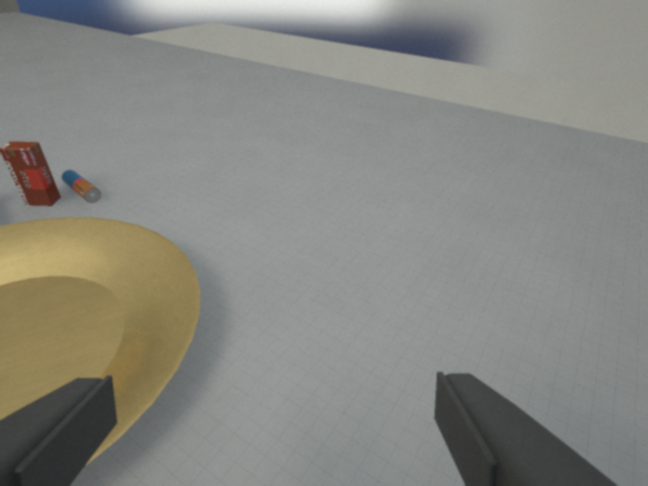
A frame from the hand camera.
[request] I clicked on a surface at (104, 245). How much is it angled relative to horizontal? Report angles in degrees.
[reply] roughly 23 degrees
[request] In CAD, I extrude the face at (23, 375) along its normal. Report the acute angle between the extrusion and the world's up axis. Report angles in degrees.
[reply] roughly 0 degrees
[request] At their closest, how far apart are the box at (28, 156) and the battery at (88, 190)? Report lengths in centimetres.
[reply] roughly 1.0 centimetres
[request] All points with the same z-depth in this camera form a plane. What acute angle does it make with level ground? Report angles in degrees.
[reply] roughly 53 degrees
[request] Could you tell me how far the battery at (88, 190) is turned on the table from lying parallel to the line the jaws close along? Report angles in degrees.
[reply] roughly 43 degrees
